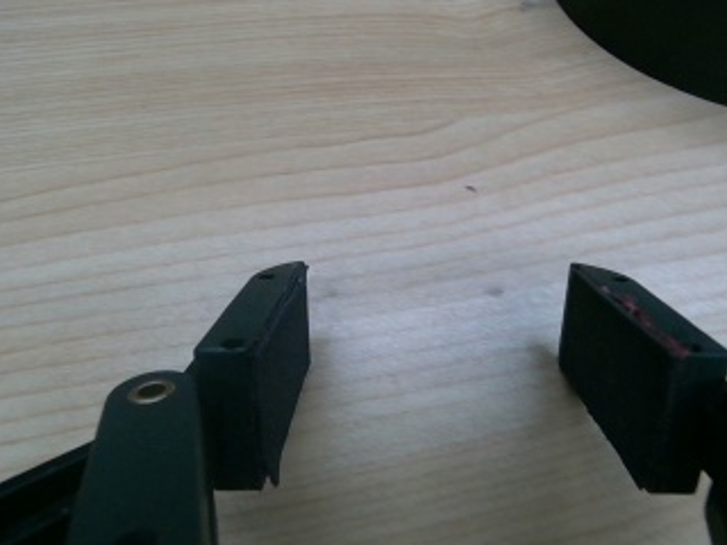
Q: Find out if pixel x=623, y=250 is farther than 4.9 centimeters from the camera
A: Yes.
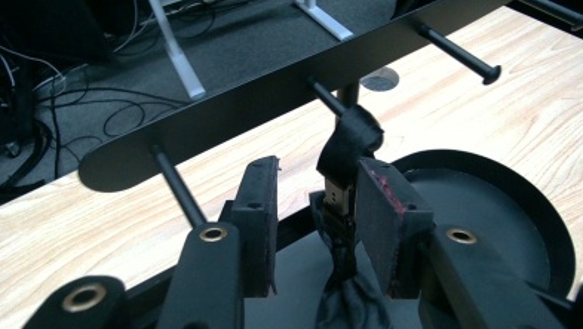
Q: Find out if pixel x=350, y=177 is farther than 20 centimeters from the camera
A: No.
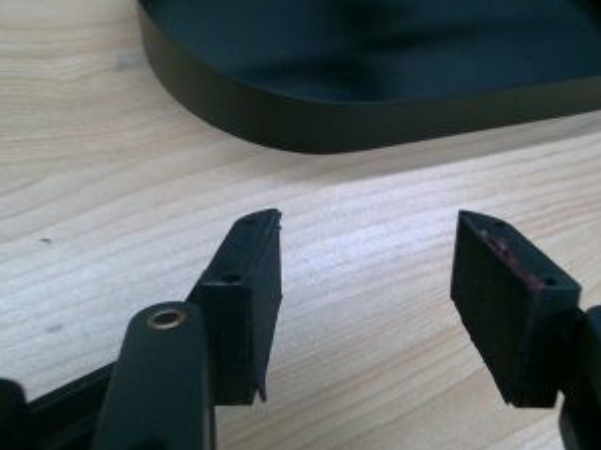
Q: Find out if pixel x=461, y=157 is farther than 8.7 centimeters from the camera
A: Yes.
